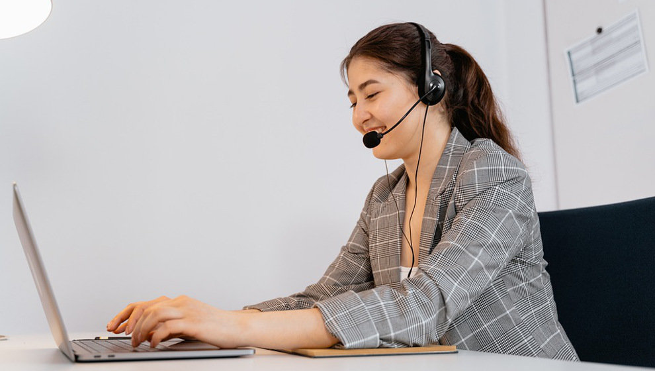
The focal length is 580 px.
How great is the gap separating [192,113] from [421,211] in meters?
0.74

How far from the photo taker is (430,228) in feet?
3.47

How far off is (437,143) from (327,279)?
0.37 metres

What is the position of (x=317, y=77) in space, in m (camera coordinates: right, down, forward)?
(-0.03, -0.33, 1.79)

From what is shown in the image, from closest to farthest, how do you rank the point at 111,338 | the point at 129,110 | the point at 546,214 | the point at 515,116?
the point at 111,338 → the point at 546,214 → the point at 129,110 → the point at 515,116

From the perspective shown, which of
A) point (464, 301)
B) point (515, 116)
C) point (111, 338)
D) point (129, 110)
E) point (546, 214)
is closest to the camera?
point (464, 301)

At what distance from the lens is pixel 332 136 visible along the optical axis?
5.88 feet

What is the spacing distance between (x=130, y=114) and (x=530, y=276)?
1.07m

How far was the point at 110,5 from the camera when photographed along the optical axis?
155 cm

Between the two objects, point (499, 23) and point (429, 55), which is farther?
point (499, 23)

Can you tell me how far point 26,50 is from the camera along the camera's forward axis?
4.81 feet

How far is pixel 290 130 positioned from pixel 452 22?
0.72 metres

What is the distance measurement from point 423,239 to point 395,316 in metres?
0.31

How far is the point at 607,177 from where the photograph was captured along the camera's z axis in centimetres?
169

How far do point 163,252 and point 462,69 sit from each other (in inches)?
34.8

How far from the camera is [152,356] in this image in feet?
2.13

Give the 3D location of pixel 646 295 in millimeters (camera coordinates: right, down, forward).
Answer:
(591, 204, 1085)

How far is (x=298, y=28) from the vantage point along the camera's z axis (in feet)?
5.85

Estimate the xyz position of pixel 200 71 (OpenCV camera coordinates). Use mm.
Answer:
(-354, -319, 1635)

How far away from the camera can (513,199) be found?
0.98m

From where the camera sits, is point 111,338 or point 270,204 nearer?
point 111,338

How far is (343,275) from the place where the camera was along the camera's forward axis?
1267mm

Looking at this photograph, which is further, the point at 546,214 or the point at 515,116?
the point at 515,116
